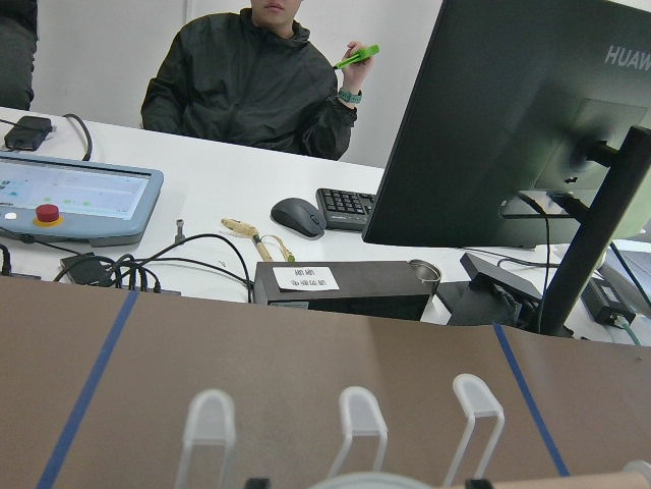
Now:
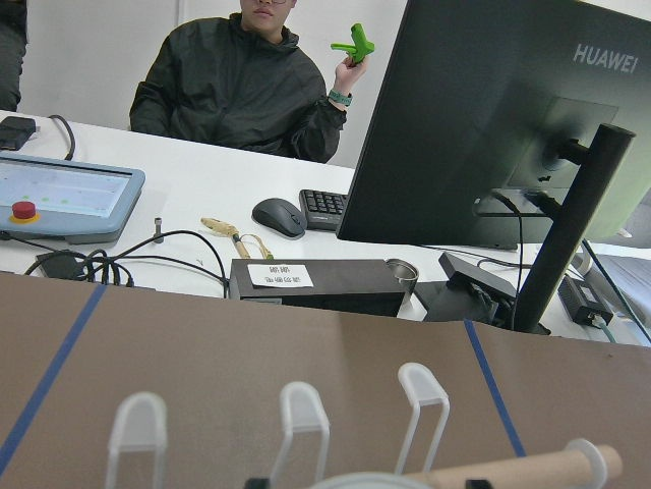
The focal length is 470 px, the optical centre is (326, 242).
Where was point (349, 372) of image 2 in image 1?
[383, 379]
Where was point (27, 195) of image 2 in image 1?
[49, 197]
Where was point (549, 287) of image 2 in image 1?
[575, 290]
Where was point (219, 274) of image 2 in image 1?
[242, 276]
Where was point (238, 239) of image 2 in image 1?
[259, 240]
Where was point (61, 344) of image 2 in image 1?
[99, 353]
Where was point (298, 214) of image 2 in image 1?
[317, 214]
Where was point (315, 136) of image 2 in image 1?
[326, 134]
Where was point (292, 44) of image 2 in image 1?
[303, 39]
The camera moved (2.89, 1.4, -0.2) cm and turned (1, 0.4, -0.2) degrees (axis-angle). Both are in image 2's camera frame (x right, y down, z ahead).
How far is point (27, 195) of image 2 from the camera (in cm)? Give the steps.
In image 1: (49, 197)
Lens distortion: small
Corrected for the turn = (49, 197) rotated by (-1, -0.4, 0.2) degrees = (45, 204)
Disparity in x = 45 − 27 = 18 px
Pixels from centre = 45 − 326 = -281 px
Depth = (focal length × move right − pixels from centre × move ahead) / disparity = (470 × 2.89 − (-281) × (-0.2)) / 18 = (1358.3 − 56.2) / 18 = 1302.1 / 18 = 72.3 cm
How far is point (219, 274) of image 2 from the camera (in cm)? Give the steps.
In image 1: (242, 276)
Lens distortion: small
Corrected for the turn = (242, 276) rotated by (-1, -0.4, 0.2) degrees = (238, 284)
Disparity in x = 238 − 219 = 19 px
Pixels from centre = 238 − 326 = -88 px
Depth = (focal length × move right − pixels from centre × move ahead) / disparity = (470 × 2.89 − (-88) × (-0.2)) / 19 = (1358.3 − 17.6) / 19 = 1340.7 / 19 = 70.6 cm
